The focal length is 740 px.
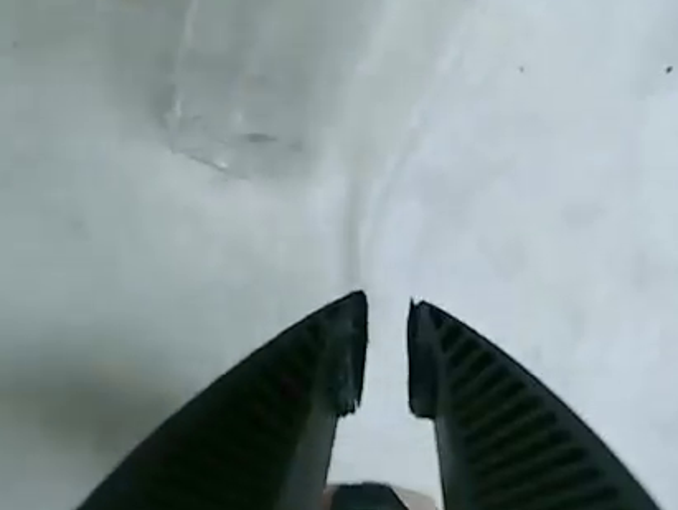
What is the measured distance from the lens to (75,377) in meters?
0.223

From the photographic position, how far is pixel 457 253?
0.604 feet

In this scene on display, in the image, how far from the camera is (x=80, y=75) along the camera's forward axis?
179 millimetres

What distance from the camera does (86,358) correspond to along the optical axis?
21.9 centimetres

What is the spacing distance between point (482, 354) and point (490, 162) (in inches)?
2.62

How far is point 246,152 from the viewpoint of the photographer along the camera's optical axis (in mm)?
181

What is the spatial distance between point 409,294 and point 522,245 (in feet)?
0.104

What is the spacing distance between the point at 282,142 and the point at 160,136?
0.096ft

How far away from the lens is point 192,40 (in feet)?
0.561

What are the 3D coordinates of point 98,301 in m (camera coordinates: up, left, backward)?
(-0.012, 0.064, -0.209)

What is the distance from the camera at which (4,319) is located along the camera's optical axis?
217 mm

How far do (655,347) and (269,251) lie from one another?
103 millimetres

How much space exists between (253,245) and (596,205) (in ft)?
0.282

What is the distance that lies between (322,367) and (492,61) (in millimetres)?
83

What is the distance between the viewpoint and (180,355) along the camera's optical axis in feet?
0.699

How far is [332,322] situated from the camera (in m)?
0.128

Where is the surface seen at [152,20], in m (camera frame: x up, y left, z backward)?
(0.052, 0.041, -0.170)

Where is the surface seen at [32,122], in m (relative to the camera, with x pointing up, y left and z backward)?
(0.031, 0.072, -0.187)
